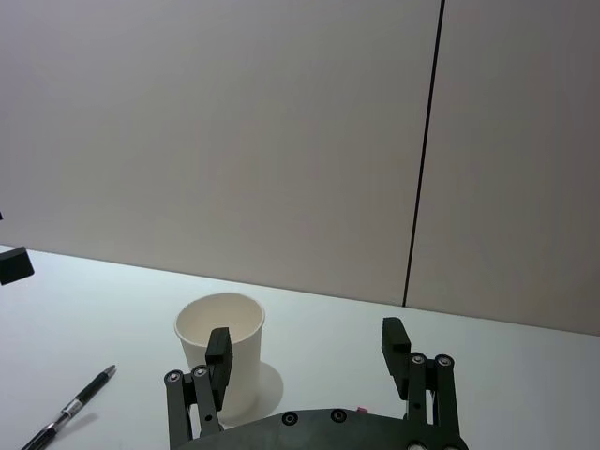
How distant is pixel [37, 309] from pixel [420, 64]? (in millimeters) Just about 668 mm.
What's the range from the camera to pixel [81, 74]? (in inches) Maybe 22.2 in.
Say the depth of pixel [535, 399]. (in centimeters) Somewhere near 42.7 cm.
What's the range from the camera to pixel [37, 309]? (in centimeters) The depth is 58.8 cm.
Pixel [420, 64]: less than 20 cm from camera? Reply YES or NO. NO
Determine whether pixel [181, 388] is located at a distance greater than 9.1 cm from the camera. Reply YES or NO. YES
